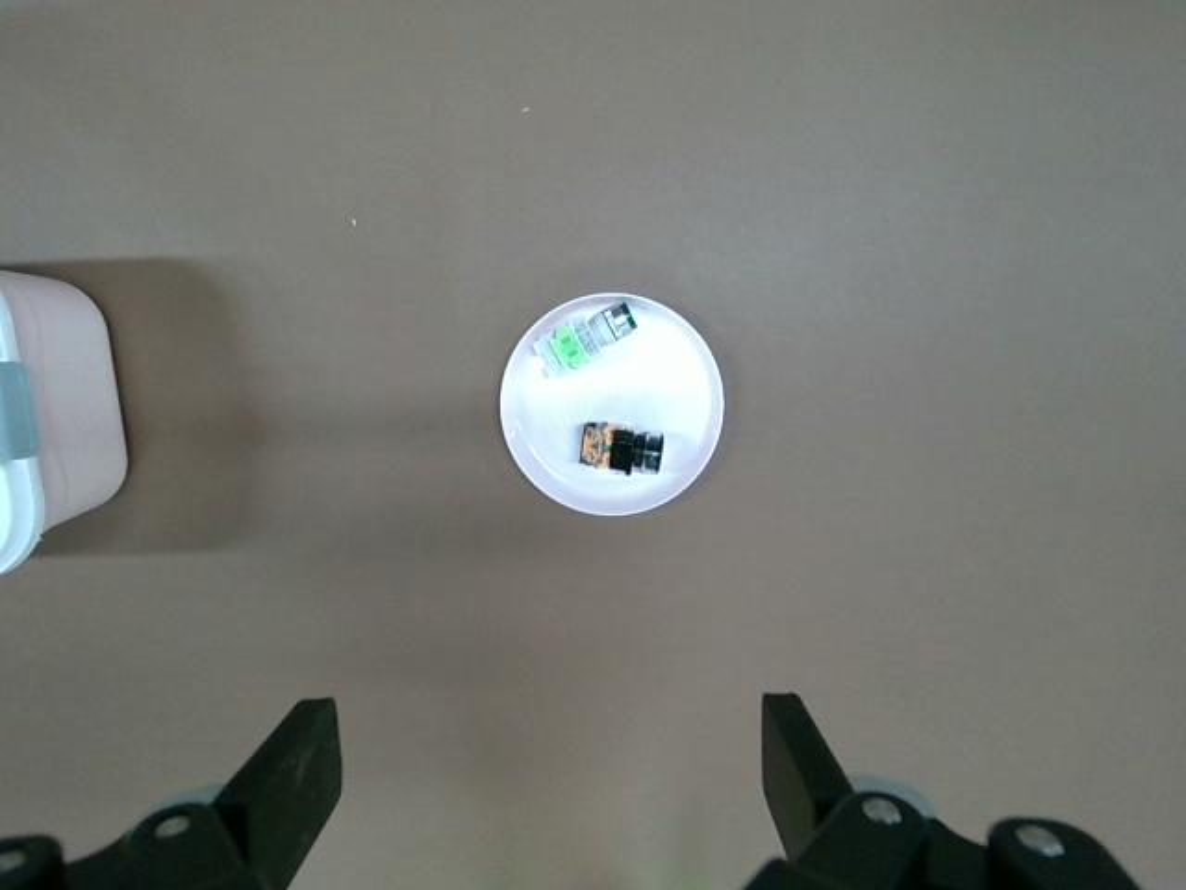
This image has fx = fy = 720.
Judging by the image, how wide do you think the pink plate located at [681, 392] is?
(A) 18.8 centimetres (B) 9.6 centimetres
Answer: A
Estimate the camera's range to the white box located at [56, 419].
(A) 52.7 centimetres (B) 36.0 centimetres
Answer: A
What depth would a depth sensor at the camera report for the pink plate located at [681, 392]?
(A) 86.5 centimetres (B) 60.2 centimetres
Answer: B
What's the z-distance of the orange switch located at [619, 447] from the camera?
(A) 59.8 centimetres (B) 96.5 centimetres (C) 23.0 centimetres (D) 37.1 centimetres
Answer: A
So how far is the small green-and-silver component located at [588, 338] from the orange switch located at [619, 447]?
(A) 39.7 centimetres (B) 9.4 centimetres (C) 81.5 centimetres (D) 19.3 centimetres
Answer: B
